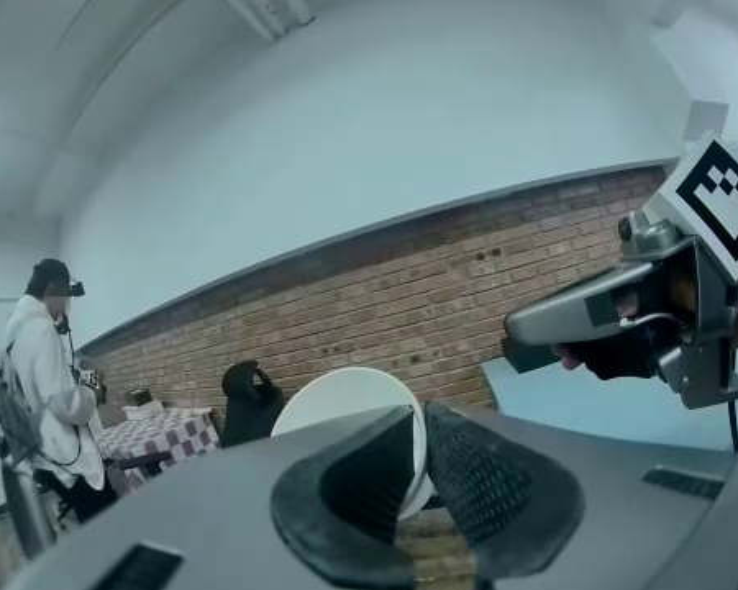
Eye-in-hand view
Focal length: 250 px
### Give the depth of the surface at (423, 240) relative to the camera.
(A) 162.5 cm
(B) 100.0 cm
B

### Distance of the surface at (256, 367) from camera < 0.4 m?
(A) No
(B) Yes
A

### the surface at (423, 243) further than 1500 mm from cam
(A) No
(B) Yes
A

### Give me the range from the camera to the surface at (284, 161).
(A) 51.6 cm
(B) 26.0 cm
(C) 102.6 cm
C

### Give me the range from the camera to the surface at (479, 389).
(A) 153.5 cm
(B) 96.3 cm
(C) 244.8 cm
B

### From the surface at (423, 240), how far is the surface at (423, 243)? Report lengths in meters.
0.014 m.

